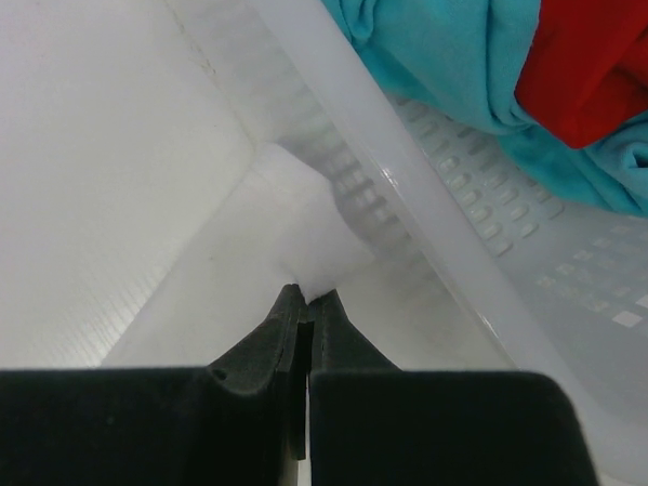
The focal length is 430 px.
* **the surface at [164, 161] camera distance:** 20 cm
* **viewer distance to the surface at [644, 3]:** 12 cm
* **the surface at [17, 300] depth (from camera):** 19 cm
